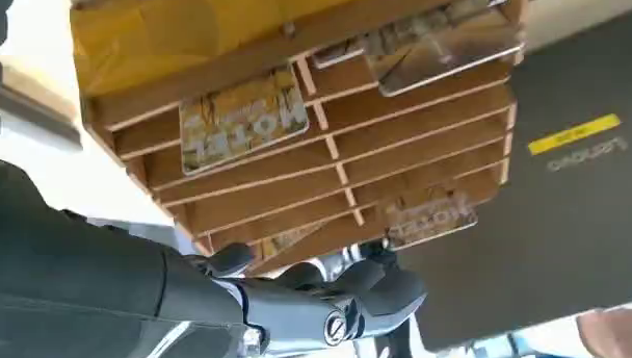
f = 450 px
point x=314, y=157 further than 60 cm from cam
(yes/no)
No.

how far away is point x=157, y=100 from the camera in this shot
Approx. 20.0 cm.

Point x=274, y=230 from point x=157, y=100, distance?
Approx. 12.5 cm.

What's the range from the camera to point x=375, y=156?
Approx. 26.8 cm.

